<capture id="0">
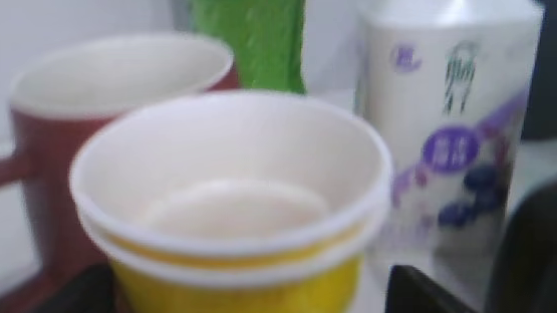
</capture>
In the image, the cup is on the left.
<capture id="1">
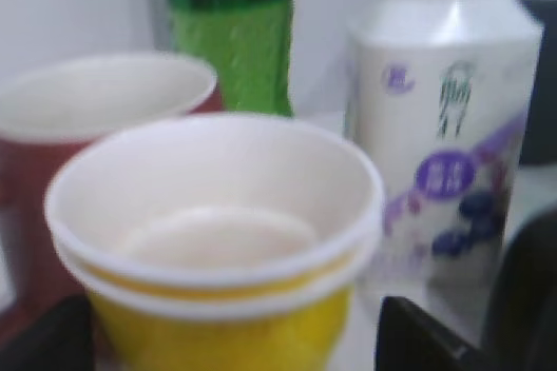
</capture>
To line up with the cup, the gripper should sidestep left.
